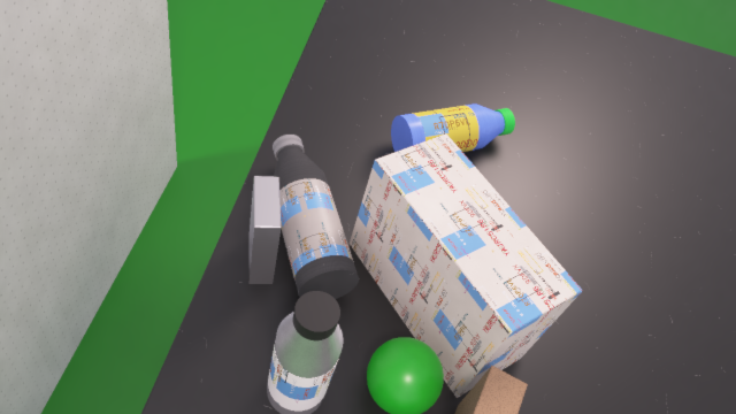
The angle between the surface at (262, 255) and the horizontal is 90°.
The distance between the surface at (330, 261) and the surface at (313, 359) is 12 centimeters.
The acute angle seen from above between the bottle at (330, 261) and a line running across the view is 73°.
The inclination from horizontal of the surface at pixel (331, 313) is 0°.
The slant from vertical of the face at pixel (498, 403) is 90°.
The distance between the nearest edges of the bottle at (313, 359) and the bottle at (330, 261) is 5 centimeters.
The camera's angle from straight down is 39°.
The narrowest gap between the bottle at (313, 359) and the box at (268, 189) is 8 centimeters.
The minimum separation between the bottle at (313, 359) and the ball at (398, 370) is 3 centimeters.
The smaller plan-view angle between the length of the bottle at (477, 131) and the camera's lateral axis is 22°.
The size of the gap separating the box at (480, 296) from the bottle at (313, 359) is 9 centimeters.
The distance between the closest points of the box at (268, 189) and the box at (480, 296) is 7 centimeters.
